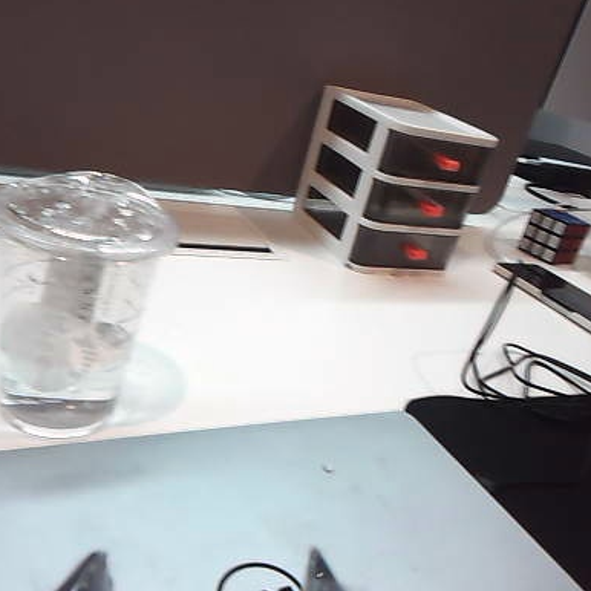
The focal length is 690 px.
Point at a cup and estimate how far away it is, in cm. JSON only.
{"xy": [80, 306], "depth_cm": 33.7}
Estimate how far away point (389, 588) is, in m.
0.31
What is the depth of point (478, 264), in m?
0.85
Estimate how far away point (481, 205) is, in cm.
97.2
